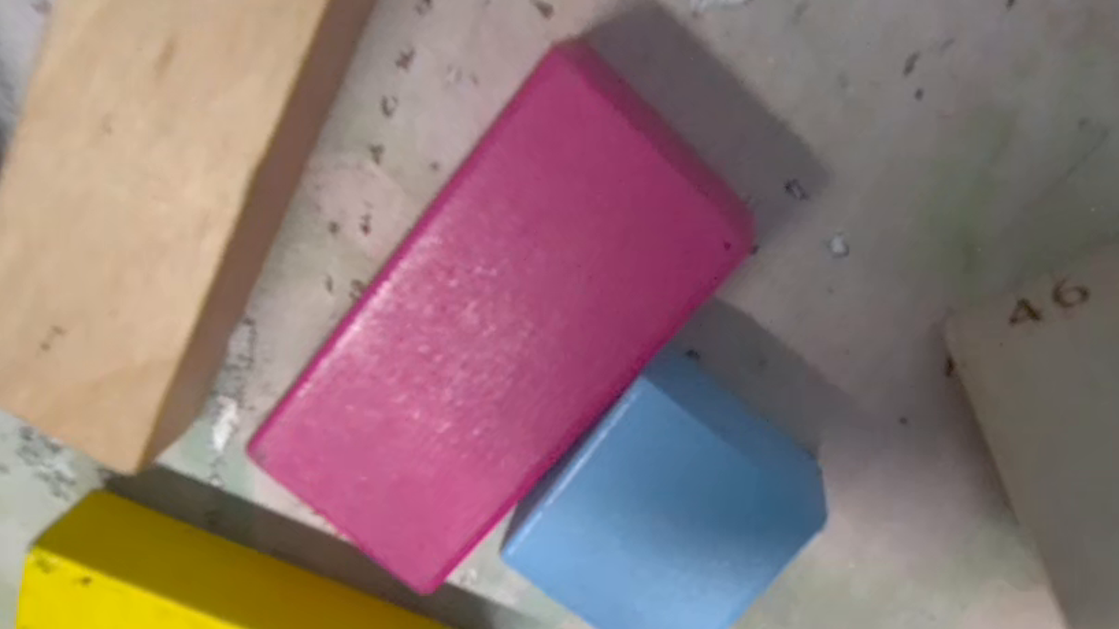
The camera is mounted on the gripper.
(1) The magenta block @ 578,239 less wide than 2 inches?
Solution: yes
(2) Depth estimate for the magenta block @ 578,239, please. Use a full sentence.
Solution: The magenta block @ 578,239 is at a depth of 98 millimetres.
